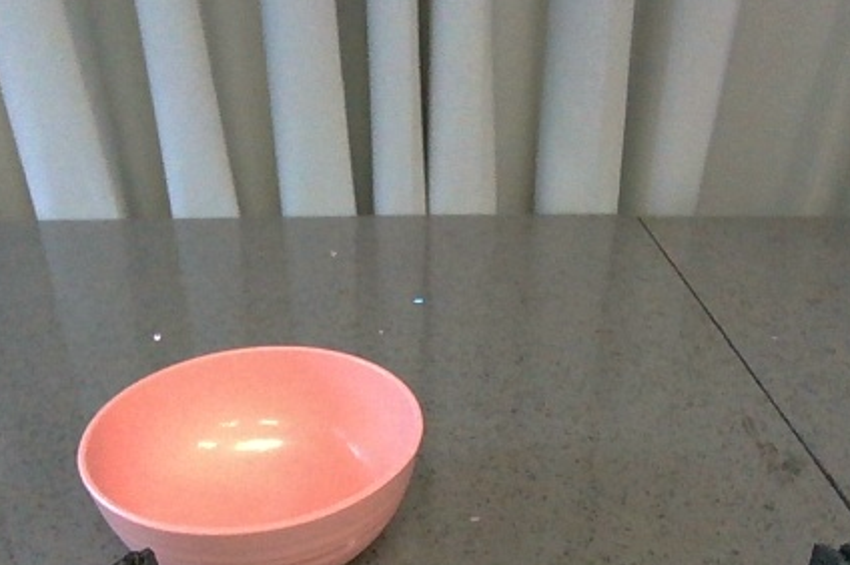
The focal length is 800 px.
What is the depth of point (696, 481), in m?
0.37
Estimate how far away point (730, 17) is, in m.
0.65
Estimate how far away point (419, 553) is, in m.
0.34
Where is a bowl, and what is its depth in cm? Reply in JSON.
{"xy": [255, 463], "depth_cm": 37.8}
